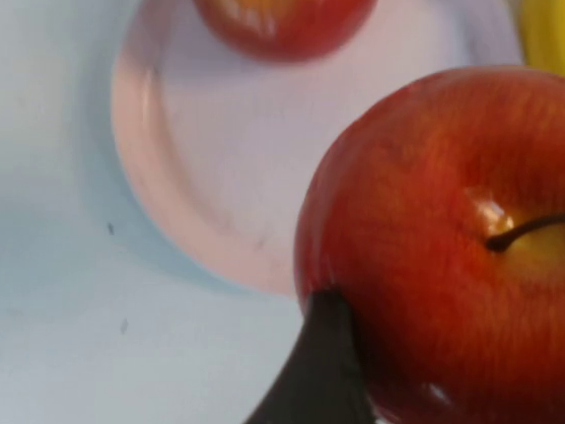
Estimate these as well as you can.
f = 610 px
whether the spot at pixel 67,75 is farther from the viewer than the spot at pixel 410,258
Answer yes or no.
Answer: Yes
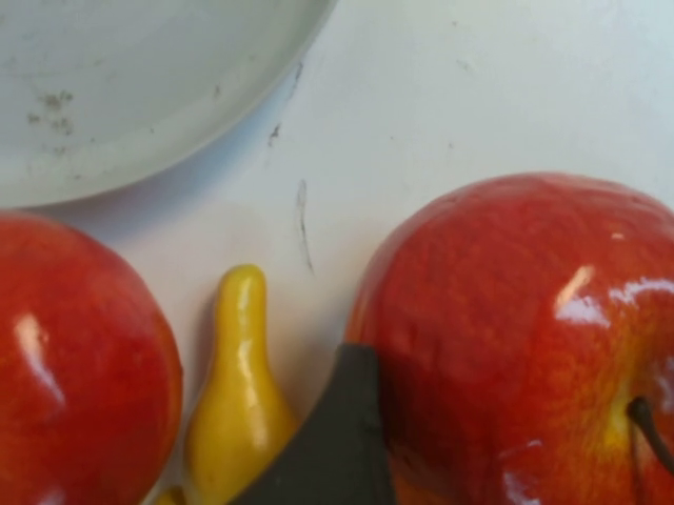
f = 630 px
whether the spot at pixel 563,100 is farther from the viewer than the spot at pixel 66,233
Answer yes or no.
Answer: Yes
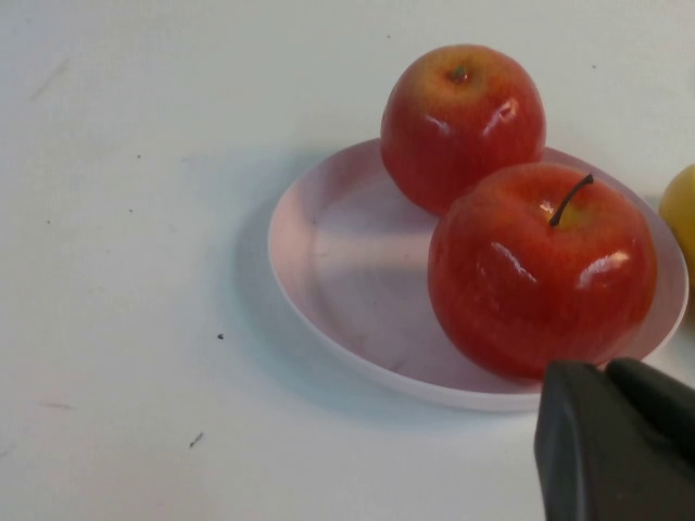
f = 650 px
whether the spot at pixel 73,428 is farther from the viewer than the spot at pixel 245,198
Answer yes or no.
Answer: No
